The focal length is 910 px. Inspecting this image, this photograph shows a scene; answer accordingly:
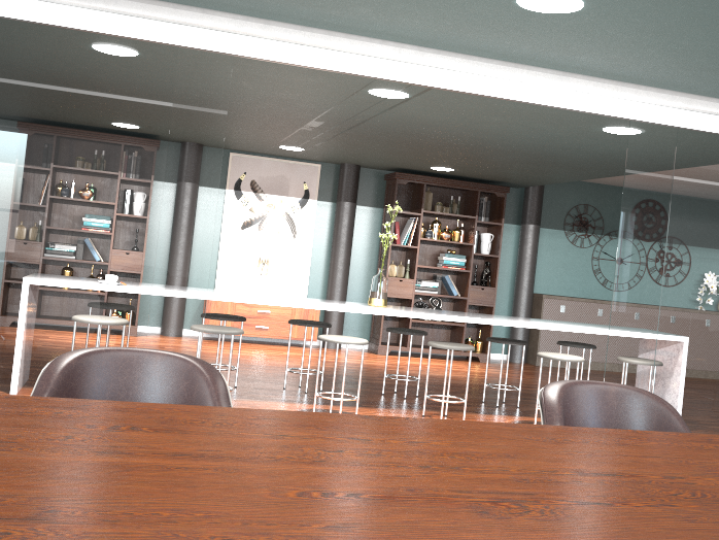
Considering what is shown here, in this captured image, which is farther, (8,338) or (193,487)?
(8,338)

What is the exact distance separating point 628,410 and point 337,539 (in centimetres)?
157

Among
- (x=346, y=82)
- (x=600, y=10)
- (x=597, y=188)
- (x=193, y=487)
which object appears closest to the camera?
(x=193, y=487)

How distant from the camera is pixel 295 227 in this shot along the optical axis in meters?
10.1

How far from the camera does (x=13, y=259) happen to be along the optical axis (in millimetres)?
3953

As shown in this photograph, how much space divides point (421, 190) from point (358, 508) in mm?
8896

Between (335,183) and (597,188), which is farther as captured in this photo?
(597,188)

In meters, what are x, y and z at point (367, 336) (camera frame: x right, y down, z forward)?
(0.09, 0.75, 10.36)

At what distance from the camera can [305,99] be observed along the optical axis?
19.9 ft

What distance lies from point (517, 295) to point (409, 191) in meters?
1.76

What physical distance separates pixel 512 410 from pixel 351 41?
11.9ft

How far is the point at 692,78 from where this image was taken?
4213 millimetres

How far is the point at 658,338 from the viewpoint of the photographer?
184 inches

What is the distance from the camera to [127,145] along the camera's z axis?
4038 mm

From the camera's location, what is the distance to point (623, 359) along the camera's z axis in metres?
4.65

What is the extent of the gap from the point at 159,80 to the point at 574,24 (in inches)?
71.2

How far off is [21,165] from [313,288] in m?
6.36

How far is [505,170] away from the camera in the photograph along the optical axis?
8.97 meters

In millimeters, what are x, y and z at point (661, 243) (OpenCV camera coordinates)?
(1572, -136, 4675)

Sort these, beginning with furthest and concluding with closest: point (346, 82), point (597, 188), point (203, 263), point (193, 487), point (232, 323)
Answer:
point (597, 188), point (232, 323), point (346, 82), point (203, 263), point (193, 487)

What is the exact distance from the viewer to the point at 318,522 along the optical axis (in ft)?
3.69

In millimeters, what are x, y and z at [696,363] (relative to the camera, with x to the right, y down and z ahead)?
(1774, 491, 4737)

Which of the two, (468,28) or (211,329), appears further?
(211,329)
